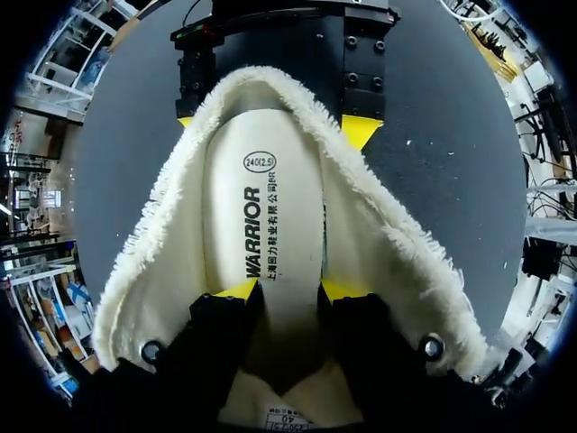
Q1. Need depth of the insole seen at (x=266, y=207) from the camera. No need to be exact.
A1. Approx. 0.10 m.

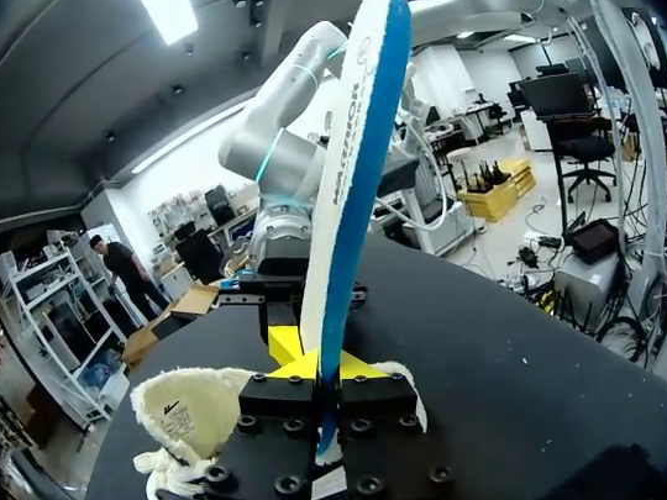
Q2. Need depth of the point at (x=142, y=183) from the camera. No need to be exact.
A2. Approx. 3.91 m.

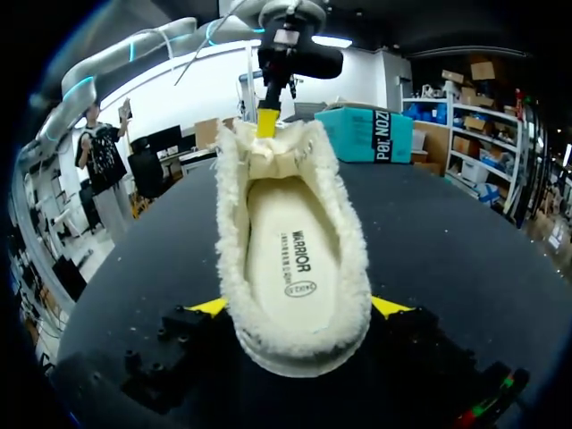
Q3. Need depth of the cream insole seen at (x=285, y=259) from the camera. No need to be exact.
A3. Approx. 0.12 m.

